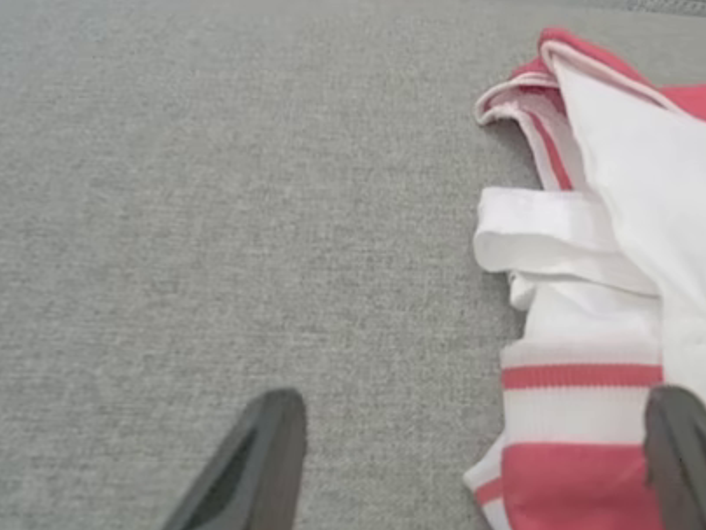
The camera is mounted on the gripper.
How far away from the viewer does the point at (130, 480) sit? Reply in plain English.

It's 15.6 centimeters away.

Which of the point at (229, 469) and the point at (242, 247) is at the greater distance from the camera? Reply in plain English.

The point at (242, 247), I'd say.

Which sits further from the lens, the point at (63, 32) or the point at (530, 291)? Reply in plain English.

The point at (63, 32) is the farther one.

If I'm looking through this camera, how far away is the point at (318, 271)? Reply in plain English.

Around 20.2 centimeters.

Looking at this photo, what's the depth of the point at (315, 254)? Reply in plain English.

Close to 20.8 centimeters.

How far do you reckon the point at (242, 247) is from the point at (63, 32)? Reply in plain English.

Straight line: 15.9 centimeters.

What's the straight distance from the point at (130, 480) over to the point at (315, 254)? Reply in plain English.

My estimate is 7.3 centimeters.

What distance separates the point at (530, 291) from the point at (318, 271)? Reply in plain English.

It comes to 5.0 centimeters.

